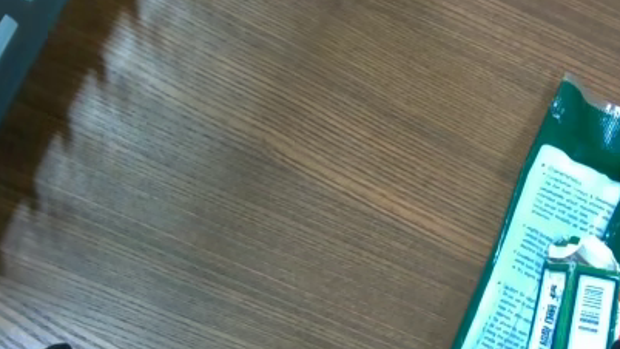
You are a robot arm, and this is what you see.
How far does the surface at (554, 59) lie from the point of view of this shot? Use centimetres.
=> 28 centimetres
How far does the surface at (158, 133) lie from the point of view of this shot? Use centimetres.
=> 27 centimetres
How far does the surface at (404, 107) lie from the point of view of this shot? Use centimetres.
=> 28 centimetres
